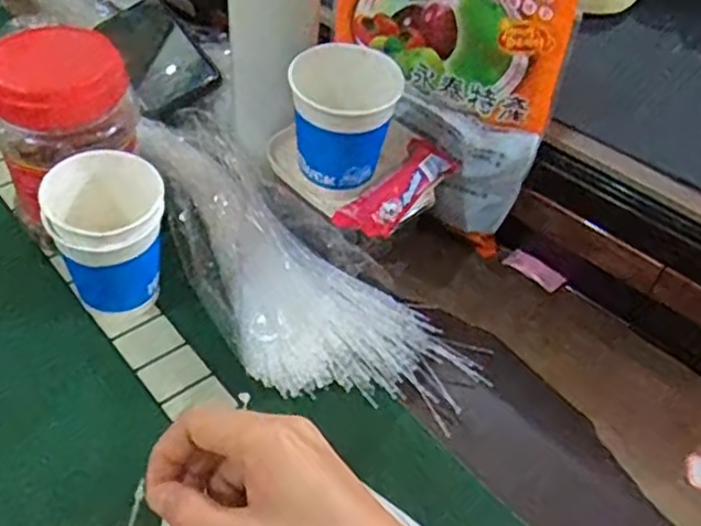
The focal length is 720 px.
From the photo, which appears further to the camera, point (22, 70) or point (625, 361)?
point (625, 361)

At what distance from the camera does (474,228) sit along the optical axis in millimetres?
562

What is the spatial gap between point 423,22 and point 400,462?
0.929ft

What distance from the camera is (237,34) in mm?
512

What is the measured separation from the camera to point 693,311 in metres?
0.493

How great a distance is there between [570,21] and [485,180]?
13.8 centimetres

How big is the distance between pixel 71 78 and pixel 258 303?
18.0 centimetres

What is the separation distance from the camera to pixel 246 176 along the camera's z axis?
1.714 feet

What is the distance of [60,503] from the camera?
1.283 feet

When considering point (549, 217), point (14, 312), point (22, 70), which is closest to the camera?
point (22, 70)

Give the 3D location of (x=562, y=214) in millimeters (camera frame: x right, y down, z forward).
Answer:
(154, -35, 528)

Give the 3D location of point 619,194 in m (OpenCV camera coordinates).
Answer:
(0.180, -0.046, 0.487)

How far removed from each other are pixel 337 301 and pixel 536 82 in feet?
0.619

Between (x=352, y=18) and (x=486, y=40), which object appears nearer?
(x=486, y=40)

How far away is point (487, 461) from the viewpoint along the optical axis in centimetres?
43.1

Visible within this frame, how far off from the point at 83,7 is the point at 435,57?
17.18 inches

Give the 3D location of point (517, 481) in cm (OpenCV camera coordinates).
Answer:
(9.9, 12.9, 42.6)

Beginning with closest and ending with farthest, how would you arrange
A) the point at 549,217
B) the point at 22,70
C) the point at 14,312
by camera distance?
the point at 22,70 → the point at 14,312 → the point at 549,217

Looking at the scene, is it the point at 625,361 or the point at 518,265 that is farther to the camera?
the point at 518,265

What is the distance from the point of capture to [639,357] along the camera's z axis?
1.683ft

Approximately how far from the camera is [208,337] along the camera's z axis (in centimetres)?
47.3

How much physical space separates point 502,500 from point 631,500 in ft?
0.264

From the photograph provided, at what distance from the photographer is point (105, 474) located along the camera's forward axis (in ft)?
1.320
